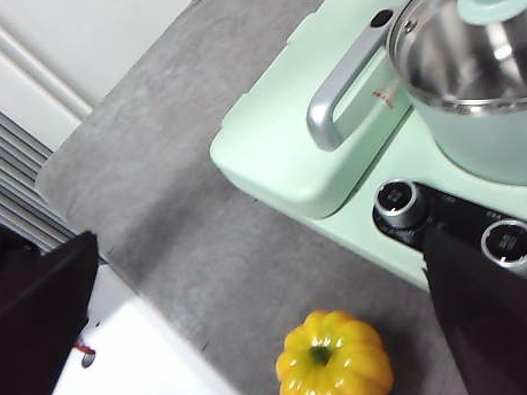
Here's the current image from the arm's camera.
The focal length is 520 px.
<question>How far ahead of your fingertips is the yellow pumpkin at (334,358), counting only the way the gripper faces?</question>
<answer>169mm</answer>
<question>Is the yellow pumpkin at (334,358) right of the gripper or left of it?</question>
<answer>right</answer>
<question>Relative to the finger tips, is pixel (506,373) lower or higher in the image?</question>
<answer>lower</answer>
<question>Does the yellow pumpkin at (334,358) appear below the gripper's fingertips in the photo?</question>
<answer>yes</answer>
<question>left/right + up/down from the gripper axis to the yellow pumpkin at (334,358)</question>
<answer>right by 50mm, then down by 207mm</answer>
